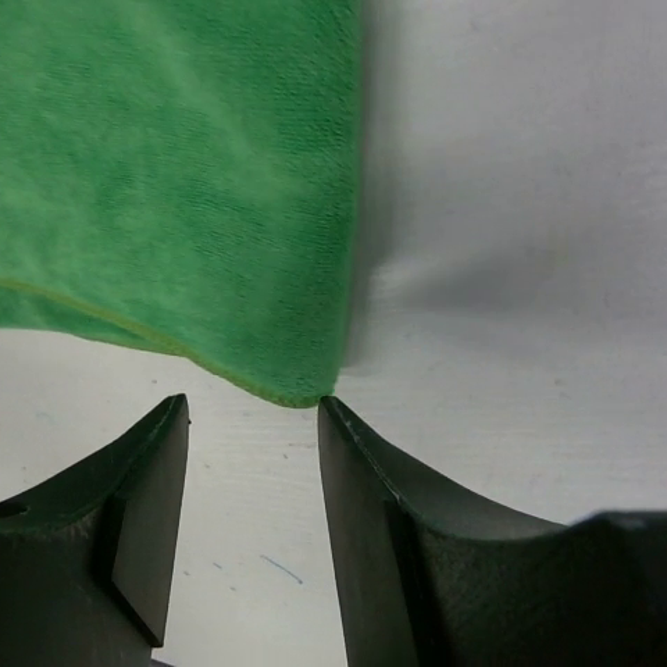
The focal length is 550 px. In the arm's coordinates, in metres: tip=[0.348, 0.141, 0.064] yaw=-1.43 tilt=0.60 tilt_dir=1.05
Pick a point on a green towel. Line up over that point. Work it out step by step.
Green towel: pixel (124, 173)
Going straight down, the gripper lands at: (289, 366)
Offset right in the picture ≈ -0.063 m
Offset up in the picture ≈ 0.049 m
Picture right, in the arm's axes = (cos(yaw), sin(yaw)) = (cos(-1.43), sin(-1.43)) = (0.140, -0.990)
Picture up, in the arm's axes = (-sin(yaw), cos(yaw)) = (0.990, 0.140)
Move = offset right * picture right + offset up * picture up = -0.063 * (0.140, -0.990) + 0.049 * (0.990, 0.140) = (0.040, 0.069) m
New position = tip + move = (0.348, 0.141) + (0.040, 0.069) = (0.388, 0.210) m
Length of the move = sqrt(0.040^2 + 0.069^2) = 0.080 m
Lined up before the move (within 0.02 m)? 0.080 >= 0.02, so no
